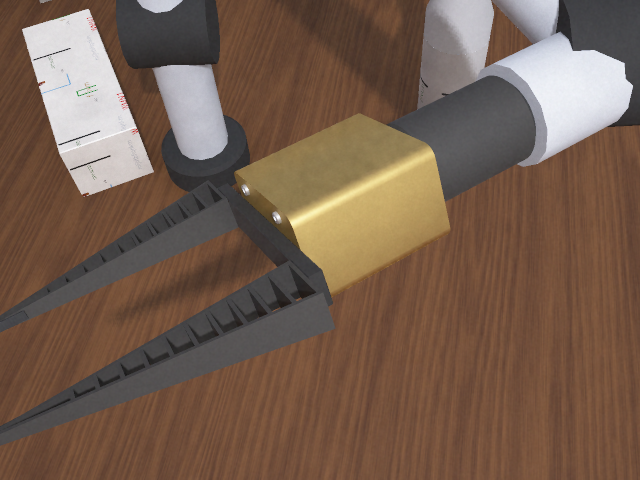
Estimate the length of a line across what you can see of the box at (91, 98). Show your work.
Physical span ≈ 7.5 cm
Edge pixels: (48, 116), (120, 87)
Span in pixels = √((120 - 48)² + (116 - 87)²) = 78 px
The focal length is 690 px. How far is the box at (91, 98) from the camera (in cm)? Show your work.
Distance = focal length · physical span / span in pixels = 690 · 7.5 / 78 = 66.3 cm
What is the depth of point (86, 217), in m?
0.681
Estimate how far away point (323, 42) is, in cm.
81.0
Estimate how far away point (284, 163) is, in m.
0.286
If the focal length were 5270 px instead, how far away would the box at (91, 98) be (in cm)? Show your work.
Distance = focal length · physical span / span in pixels = 5270 · 7.5 / 78 = 506.7 cm
